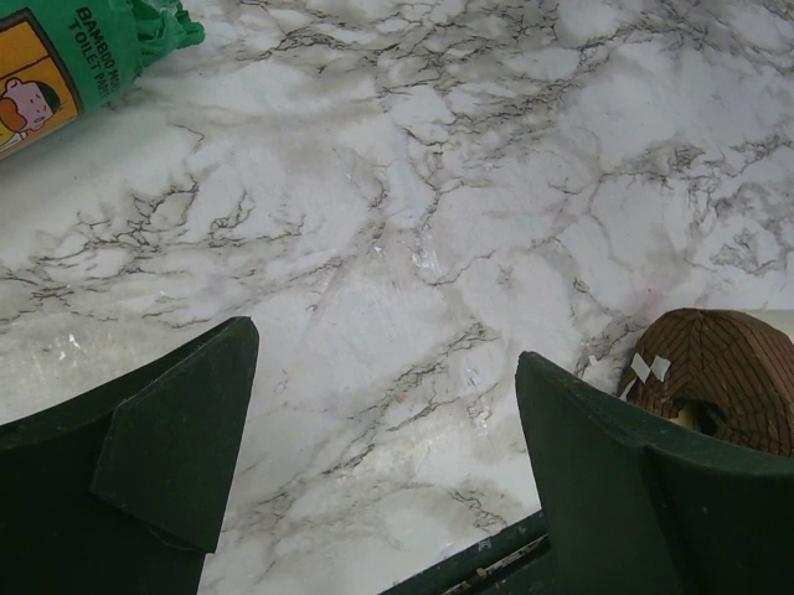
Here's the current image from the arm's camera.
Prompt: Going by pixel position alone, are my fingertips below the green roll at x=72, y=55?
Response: yes

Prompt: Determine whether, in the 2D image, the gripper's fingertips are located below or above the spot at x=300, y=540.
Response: above

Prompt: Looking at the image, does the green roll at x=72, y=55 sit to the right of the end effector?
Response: no

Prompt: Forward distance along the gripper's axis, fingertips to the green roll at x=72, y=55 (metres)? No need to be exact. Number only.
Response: 0.10

